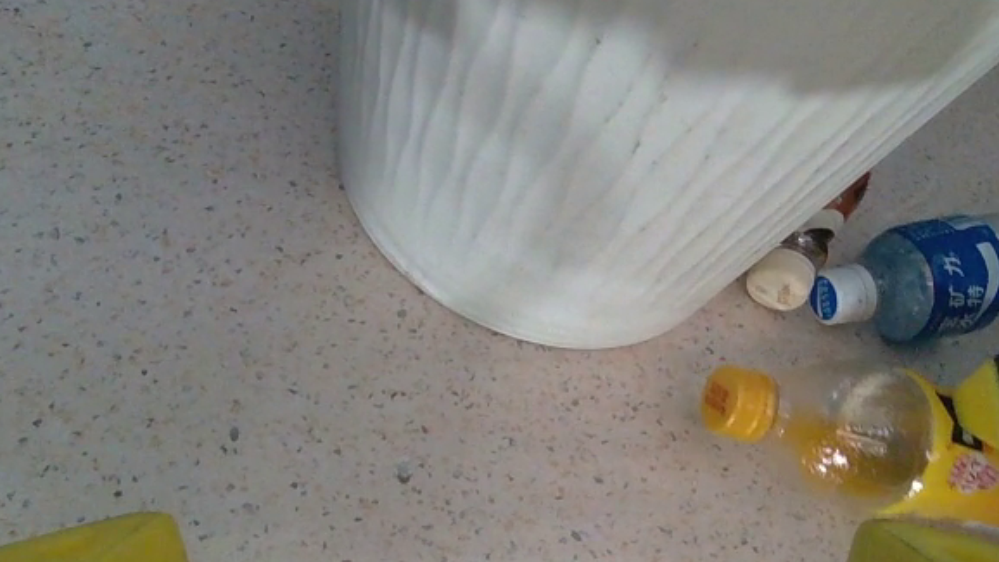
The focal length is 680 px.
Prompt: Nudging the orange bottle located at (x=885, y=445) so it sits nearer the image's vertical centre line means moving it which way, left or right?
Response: Left.

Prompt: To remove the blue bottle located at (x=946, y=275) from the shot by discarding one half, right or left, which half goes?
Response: Right.

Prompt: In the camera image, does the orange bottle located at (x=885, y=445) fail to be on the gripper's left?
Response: Yes.

